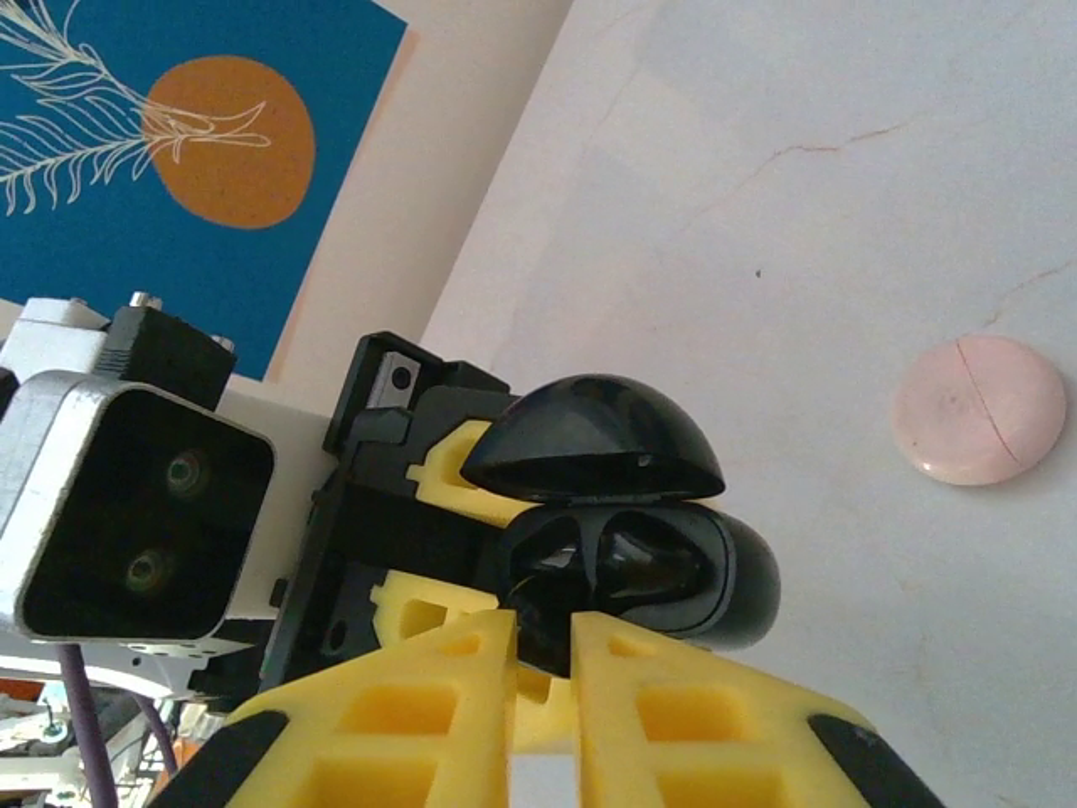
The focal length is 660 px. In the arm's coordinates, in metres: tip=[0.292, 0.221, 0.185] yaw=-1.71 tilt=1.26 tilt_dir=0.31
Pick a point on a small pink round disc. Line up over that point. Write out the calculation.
Small pink round disc: pixel (981, 403)
Going straight down, the gripper lands at: (1051, 732)
Error right in the picture ≈ 0.022 m, ignoring height (the point only appears left of the landing spot because of the viewpoint)
Error up in the picture ≈ 0.088 m
Picture right, in the arm's axes = (cos(yaw), sin(yaw)) = (cos(-1.71), sin(-1.71)) = (-0.139, -0.990)
Picture up, in the arm's axes = (-sin(yaw), cos(yaw)) = (0.990, -0.139)
Move = error right × picture right + error up × picture up = 0.022 × (-0.139, -0.990) + 0.088 × (0.990, -0.139) = (0.084, -0.034) m
New position = tip + move = (0.292, 0.221) + (0.084, -0.034) = (0.376, 0.187) m
Distance to move = √(0.084² + (-0.034)²) = 0.091 m
Lined up already (within 0.02 m)? 0.091 ≥ 0.02, so no
